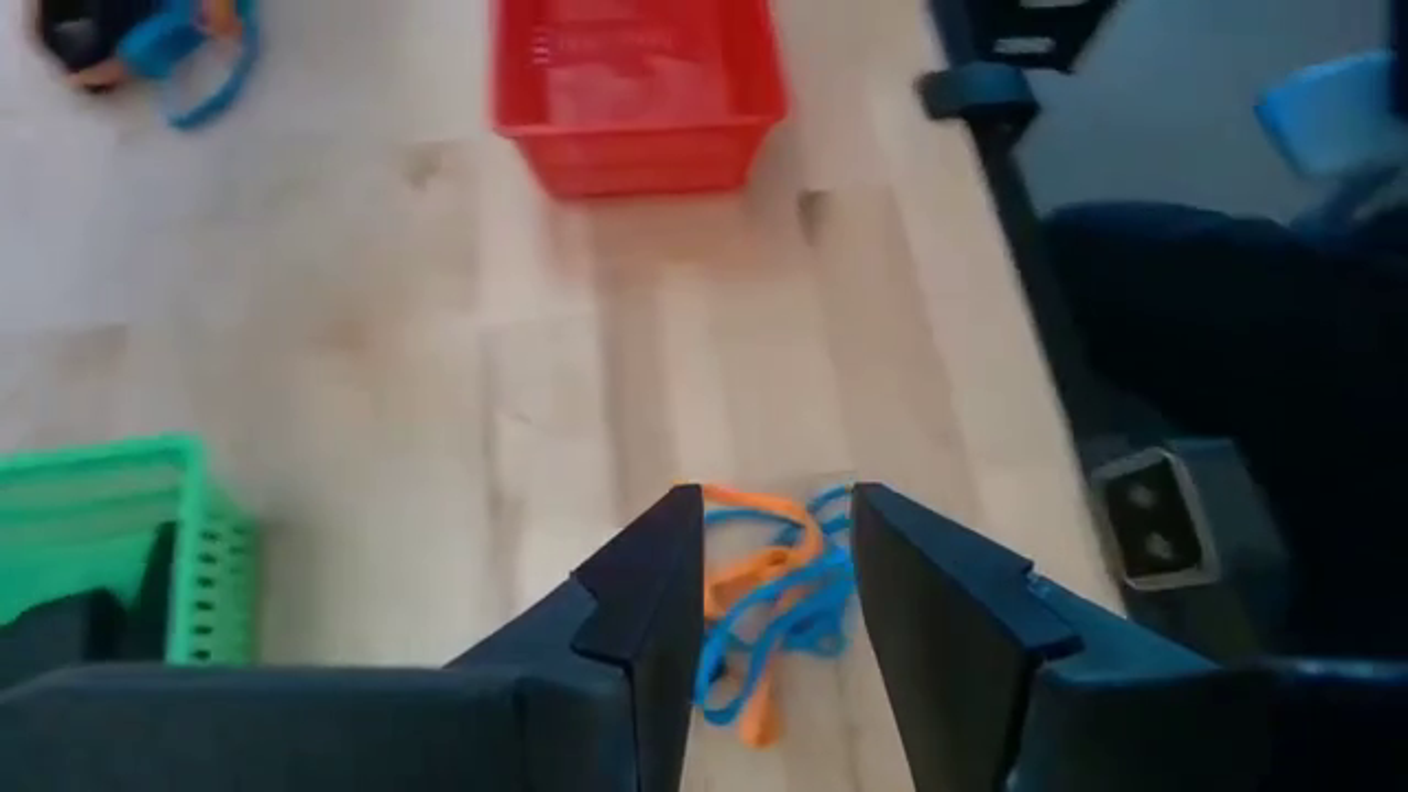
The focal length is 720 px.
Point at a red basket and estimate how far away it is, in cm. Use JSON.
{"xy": [639, 80], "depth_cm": 34.0}
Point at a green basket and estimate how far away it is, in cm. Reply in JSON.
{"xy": [91, 498], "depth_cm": 21.8}
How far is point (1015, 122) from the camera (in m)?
0.348
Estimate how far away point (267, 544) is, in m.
0.254
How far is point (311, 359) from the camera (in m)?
0.280
